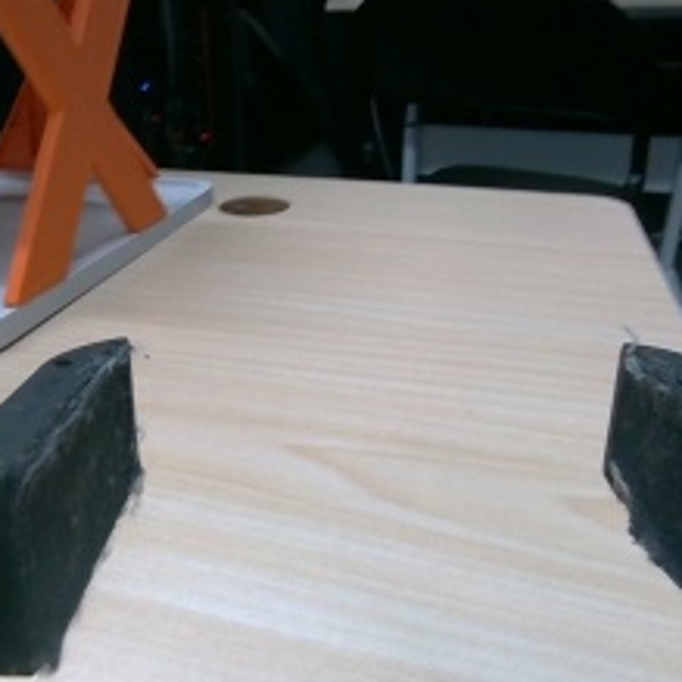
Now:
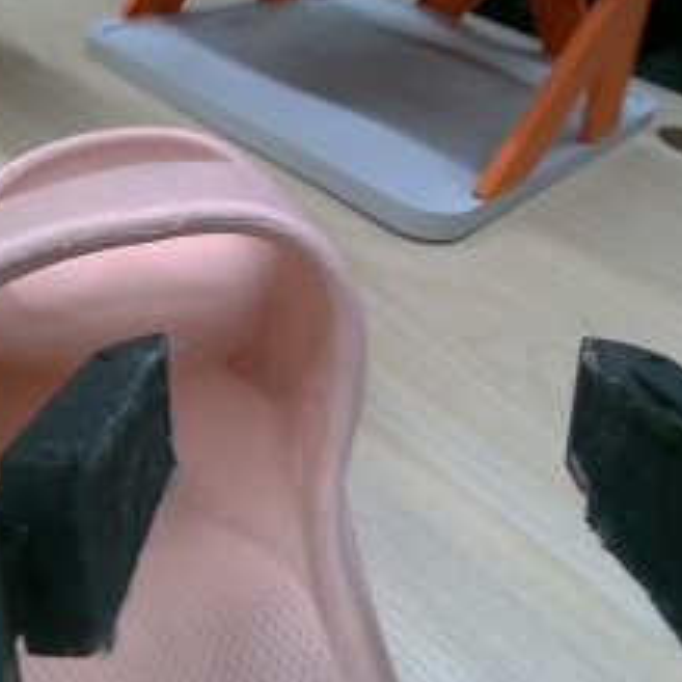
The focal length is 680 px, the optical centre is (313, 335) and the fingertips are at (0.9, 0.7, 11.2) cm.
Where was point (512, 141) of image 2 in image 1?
[21, 250]
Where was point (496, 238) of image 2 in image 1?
[48, 335]
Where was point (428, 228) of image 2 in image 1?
out of view
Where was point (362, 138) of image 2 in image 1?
out of view
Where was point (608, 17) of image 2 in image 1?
[61, 128]
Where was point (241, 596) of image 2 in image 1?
out of view
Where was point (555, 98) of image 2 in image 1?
[46, 203]
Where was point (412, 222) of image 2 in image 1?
out of view
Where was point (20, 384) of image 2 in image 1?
out of view
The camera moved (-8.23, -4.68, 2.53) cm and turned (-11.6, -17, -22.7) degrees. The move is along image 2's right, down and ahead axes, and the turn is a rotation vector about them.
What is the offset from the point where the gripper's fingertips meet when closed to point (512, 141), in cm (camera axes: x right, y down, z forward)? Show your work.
Match in image 1: (21, 250)
Lens distortion: small
With the camera's turn undone = (21, 250) rotated by (11.6, 17, 22.7) degrees = (305, 50)
Parallax in x = 305 - 512 = -207 px
Pixels from centre = 305 - 313 = -8 px
Depth = (focal length * move right - pixels from centre * move ahead) / parallax = (680 * (-8.23) - (-8) * 2.53) / (-207) = (-5596.4 - (-20.24)) / (-207) = -5576.16 / (-207) = 26.9 cm
Right of the camera = (x - centre x) * depth / focal length = (512 - 313) * 26.9 / 680 = 7.9 cm
Down from the camera = (y - centre y) * depth / focal length = (141 - 335) * 26.9 / 680 = -7.7 cm
From the fingertips = (right, down, depth) - fingertips = (7.9, -7.7, 26.9) - (0.9, 0.7, 11.2) = (7.0, -8.4, 15.7) cm
Would the fingertips close on that exact spot? no
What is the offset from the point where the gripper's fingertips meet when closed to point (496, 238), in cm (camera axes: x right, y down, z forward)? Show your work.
Match in image 1: (48, 335)
Lens distortion: small
With the camera's turn undone = (48, 335) rotated by (11.6, 17, 22.7) degrees = (299, 141)
Parallax in x = 299 - 496 = -197 px
Pixels from centre = 299 - 313 = -14 px
Depth = (focal length * move right - pixels from centre * move ahead) / parallax = (680 * (-8.23) - (-14) * 2.53) / (-197) = (-5596.4 - (-35.42)) / (-197) = -5560.98 / (-197) = 28.2 cm
Right of the camera = (x - centre x) * depth / focal length = (496 - 313) * 28.2 / 680 = 7.6 cm
Down from the camera = (y - centre y) * depth / focal length = (238 - 335) * 28.2 / 680 = -4.0 cm
From the fingertips = (right, down, depth) - fingertips = (7.6, -4.0, 28.2) - (0.9, 0.7, 11.2) = (6.7, -4.7, 17.0) cm
Would the fingertips close on that exact spot? no
